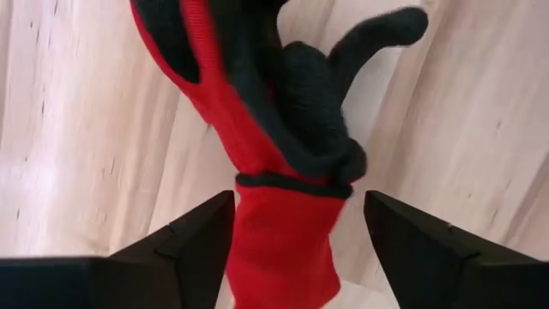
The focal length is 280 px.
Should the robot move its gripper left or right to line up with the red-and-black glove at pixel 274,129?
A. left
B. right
A.
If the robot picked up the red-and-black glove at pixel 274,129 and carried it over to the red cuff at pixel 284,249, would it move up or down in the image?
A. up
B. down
B.
